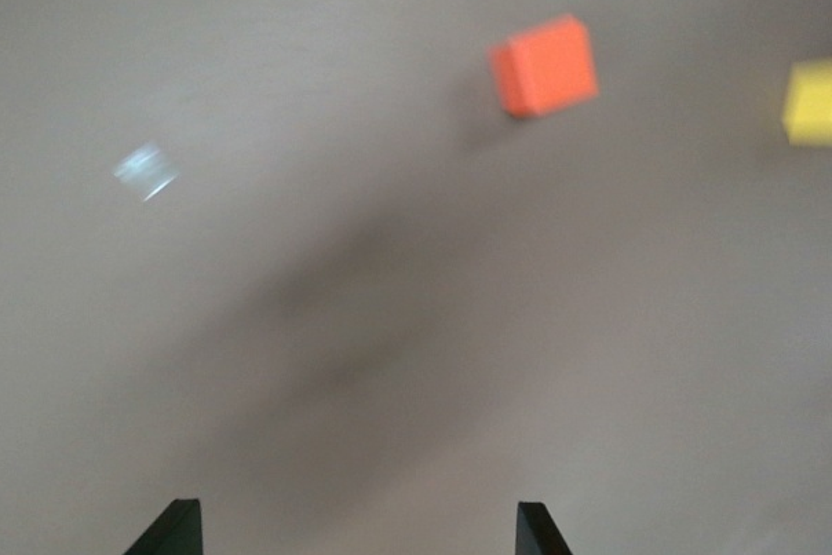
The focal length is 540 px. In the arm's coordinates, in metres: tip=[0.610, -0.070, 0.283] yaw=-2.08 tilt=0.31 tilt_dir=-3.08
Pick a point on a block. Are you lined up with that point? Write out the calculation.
Block: pixel (543, 66)
Going straight down, the gripper lands at: (319, 266)
Error right in the picture ≈ 0.165 m
Error up in the picture ≈ 0.146 m
Picture right, in the arm's axes = (cos(yaw), sin(yaw)) = (cos(-2.08), sin(-2.08)) = (-0.487, -0.873)
Picture up, in the arm's axes = (-sin(yaw), cos(yaw)) = (0.873, -0.487)
Move = error right × picture right + error up × picture up = 0.165 × (-0.487, -0.873) + 0.146 × (0.873, -0.487) = (0.047, -0.215) m
New position = tip + move = (0.610, -0.070) + (0.047, -0.215) = (0.657, -0.285) m
Length of the move = √(0.047² + (-0.215)²) = 0.220 m
Lined up (within 0.02 m)? 0.220 ≥ 0.02, so no
